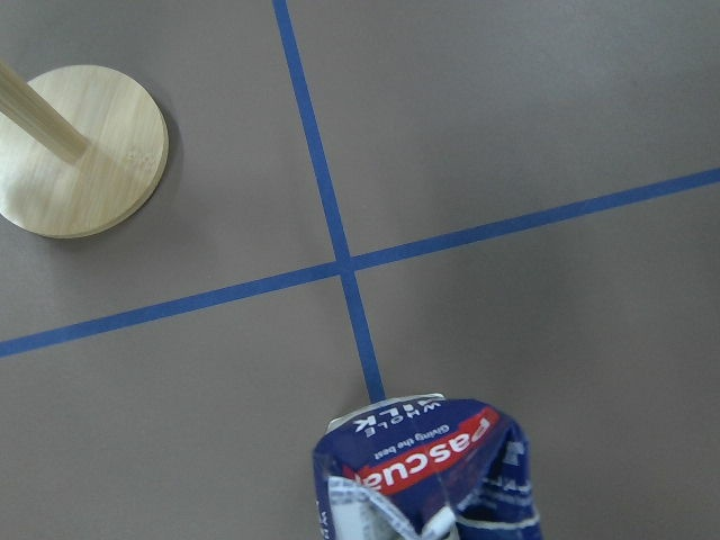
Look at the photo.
(1) The point at (347, 65) — depth (mm)? Tell me briefly.
Solution: About 384 mm.
(2) Find the real distance, not the image one, between the point at (332, 178) and the point at (131, 419). (Unit: mm) Tell me briefly.
Solution: It's about 204 mm.
(3) Depth of the point at (332, 178) from the viewer (mm)? Tell me briefly.
Solution: Estimated at 364 mm.
(4) how far between the point at (149, 394) and the point at (453, 183)
(Unit: mm) Tell me briefly.
Solution: Estimated: 245 mm.
